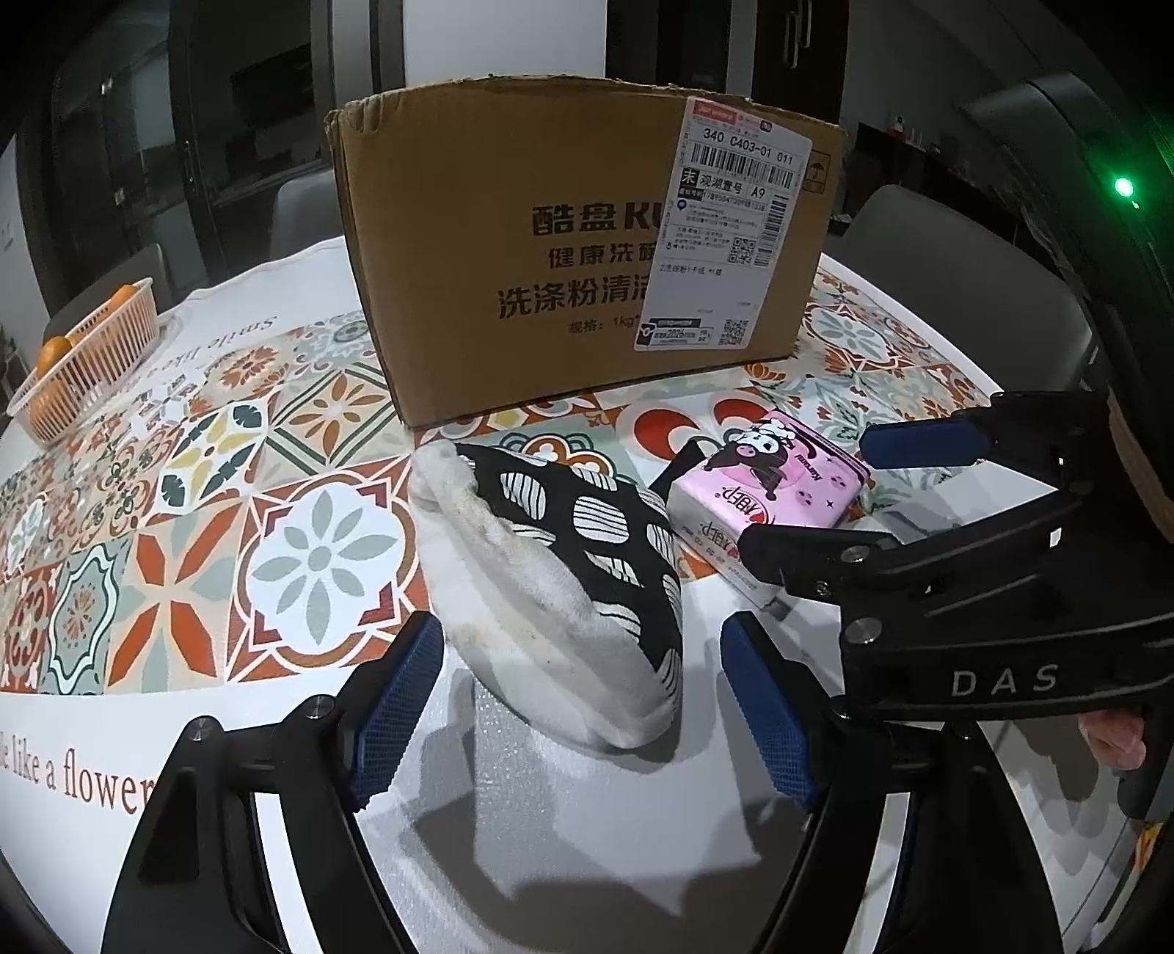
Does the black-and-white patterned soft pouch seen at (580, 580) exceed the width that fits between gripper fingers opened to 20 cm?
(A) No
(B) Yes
A
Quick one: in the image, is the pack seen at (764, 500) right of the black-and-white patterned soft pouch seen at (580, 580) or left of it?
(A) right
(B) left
A
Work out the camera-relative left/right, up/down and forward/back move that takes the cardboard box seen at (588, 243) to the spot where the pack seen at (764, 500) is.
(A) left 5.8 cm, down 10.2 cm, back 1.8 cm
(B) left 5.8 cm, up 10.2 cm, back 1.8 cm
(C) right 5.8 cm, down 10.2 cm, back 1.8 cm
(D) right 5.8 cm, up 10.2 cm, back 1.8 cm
C
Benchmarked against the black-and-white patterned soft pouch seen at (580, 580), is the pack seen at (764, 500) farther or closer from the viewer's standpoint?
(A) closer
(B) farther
B
